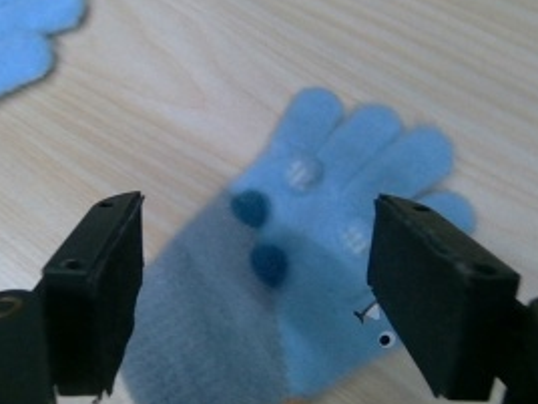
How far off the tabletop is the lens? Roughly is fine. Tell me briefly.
It's 156 mm up.
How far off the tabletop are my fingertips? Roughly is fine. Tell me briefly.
The tips are 45 mm up.
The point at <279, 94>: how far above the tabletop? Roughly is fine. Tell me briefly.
Its height is 0 mm.
